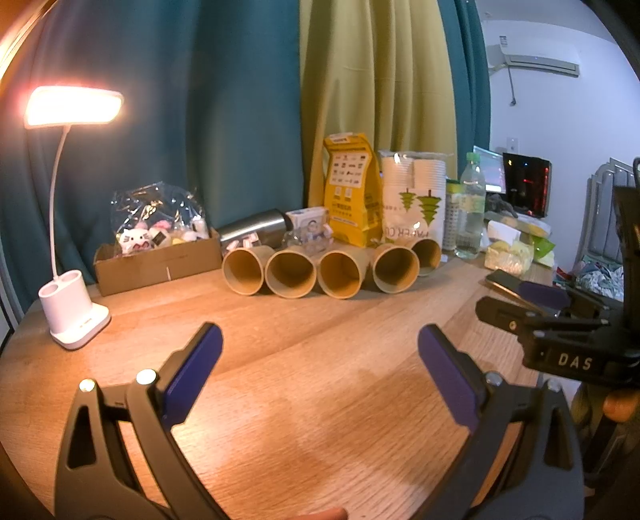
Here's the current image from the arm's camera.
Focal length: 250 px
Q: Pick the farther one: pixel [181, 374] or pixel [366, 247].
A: Pixel [366, 247]
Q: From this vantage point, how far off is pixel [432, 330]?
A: 9.8 centimetres
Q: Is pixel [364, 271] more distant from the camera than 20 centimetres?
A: Yes
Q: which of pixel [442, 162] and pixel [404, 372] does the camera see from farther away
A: Pixel [442, 162]
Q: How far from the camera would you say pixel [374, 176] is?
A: 52.7 centimetres
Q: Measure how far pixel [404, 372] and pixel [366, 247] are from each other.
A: 37.7 centimetres
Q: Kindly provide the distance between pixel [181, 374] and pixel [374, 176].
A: 54.1 centimetres
